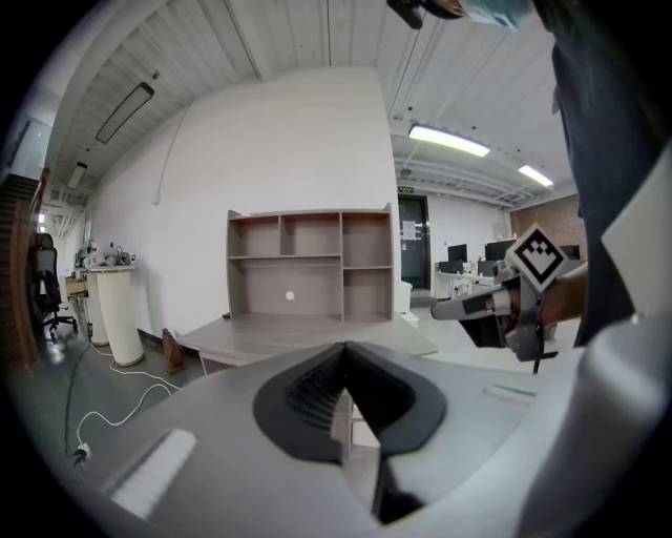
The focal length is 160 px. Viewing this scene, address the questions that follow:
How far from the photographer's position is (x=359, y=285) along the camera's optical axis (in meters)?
0.874

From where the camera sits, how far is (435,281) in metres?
3.417

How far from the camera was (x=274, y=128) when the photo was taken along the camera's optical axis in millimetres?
866

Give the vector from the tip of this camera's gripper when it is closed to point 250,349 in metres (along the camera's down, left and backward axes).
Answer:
(0.238, 0.318, -0.363)

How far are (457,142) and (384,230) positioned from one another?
5.680 ft

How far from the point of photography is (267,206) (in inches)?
34.29

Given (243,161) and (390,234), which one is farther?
(243,161)

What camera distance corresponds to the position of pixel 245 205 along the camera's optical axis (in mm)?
869

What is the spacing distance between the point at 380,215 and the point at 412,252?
3132 mm

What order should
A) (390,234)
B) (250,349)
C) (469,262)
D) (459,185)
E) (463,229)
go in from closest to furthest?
(250,349) < (390,234) < (469,262) < (459,185) < (463,229)

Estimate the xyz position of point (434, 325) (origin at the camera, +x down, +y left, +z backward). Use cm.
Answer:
(95.4, -152.7, -224.3)

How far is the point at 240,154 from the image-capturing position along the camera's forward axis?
2.840 feet

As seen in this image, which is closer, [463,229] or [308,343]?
[308,343]

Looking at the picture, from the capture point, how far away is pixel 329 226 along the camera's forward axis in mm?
869

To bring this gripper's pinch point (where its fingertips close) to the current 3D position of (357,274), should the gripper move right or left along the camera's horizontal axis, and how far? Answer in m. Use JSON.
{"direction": "right", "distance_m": 0.093}

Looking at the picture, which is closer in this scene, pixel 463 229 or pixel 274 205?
pixel 274 205

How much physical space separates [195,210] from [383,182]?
4.240ft

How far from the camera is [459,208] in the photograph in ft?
11.010

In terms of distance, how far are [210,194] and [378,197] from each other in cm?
112.6

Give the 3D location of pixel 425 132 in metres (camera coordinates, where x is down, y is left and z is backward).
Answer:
(-1.448, -0.938, -1.287)

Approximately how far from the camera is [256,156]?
2.846 feet

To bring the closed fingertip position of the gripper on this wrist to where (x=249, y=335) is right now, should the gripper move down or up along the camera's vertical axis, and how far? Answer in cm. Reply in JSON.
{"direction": "down", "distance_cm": 23.5}

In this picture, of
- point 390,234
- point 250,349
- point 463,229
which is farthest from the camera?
point 463,229

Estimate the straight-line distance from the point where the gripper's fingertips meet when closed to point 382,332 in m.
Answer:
0.577

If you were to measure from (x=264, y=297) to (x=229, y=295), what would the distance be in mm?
196

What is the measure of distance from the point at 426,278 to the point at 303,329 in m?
3.646

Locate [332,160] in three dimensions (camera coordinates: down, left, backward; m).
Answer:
(-0.654, 0.043, -0.871)
